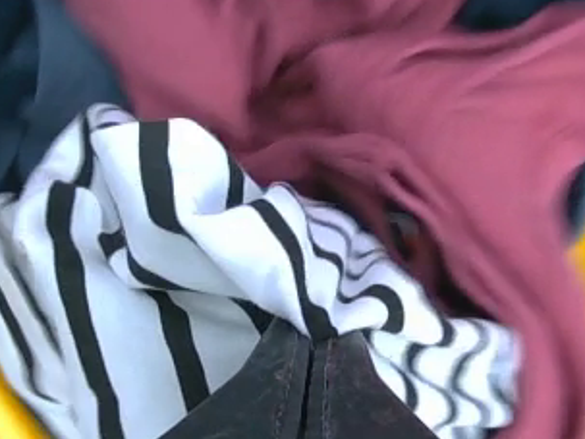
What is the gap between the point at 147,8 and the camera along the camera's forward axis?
291 millimetres

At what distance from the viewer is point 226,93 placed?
302mm

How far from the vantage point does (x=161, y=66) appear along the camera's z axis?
0.289m

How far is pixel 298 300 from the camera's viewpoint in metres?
0.131

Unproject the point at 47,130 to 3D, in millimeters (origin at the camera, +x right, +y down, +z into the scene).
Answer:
(-94, -34, 301)

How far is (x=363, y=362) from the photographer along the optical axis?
4.35 inches

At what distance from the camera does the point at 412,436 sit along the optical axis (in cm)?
8.3

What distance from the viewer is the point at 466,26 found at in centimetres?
34.6

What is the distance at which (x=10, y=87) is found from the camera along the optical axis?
30.2 cm

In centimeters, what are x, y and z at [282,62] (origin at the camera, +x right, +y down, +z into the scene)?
(-0.4, -6.7, 32.9)

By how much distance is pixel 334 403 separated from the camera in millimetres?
94
